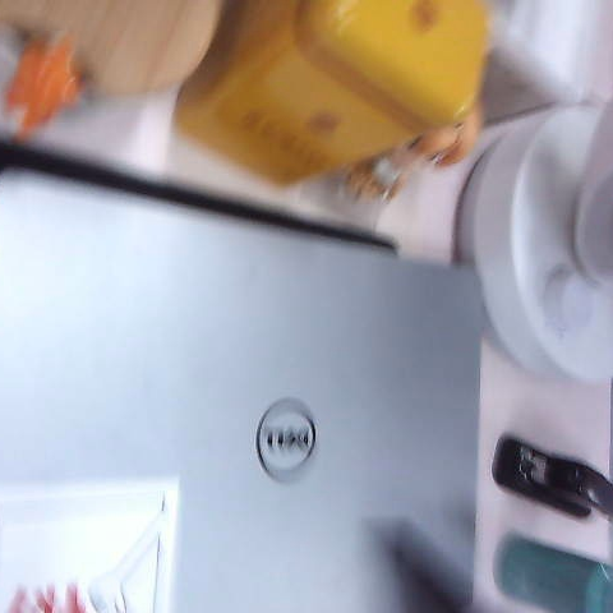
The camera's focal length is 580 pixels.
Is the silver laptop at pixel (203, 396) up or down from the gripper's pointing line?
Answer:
down
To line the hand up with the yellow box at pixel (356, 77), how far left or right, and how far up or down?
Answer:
5.2 centimetres to the right, 3.9 centimetres up
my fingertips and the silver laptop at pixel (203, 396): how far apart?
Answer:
20.3 centimetres
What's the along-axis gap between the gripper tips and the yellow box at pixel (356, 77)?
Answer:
17.7 centimetres
